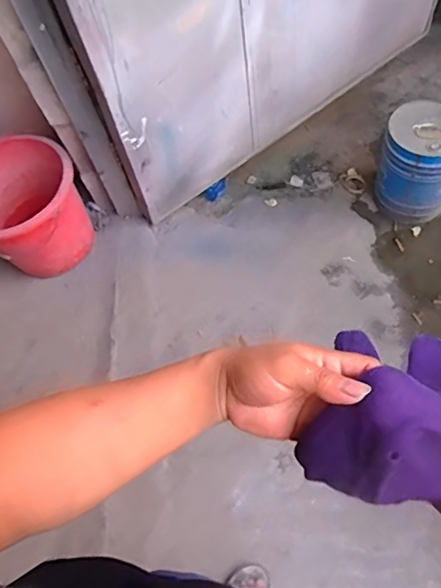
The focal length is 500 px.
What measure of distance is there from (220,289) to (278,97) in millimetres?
734

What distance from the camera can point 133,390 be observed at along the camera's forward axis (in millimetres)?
405

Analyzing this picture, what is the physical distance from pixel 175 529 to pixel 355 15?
1.783 metres

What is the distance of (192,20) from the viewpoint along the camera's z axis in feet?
4.255

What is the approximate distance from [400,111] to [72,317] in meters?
1.327

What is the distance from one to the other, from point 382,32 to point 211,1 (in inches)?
37.94

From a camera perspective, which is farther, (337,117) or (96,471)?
(337,117)

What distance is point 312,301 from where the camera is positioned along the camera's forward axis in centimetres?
171.6

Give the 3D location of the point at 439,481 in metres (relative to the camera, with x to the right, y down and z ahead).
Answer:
(0.148, 0.126, 0.339)

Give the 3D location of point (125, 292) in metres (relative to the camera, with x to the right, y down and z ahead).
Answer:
(-0.318, -0.005, 1.677)

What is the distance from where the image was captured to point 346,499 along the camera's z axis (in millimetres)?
1318

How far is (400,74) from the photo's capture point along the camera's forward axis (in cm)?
234.6

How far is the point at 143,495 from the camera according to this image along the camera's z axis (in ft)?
4.226

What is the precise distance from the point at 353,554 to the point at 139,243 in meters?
1.136

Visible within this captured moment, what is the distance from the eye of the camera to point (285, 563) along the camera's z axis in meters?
1.287

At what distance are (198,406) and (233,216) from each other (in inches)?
65.12

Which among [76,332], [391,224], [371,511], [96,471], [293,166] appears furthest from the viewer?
[293,166]

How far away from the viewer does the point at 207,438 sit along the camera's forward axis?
139.5 cm

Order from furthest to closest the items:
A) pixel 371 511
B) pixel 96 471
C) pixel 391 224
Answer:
pixel 391 224, pixel 371 511, pixel 96 471

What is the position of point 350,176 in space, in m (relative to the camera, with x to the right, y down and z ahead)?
(0.545, -0.495, 2.050)

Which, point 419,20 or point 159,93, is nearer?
point 159,93

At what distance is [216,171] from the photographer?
5.899ft
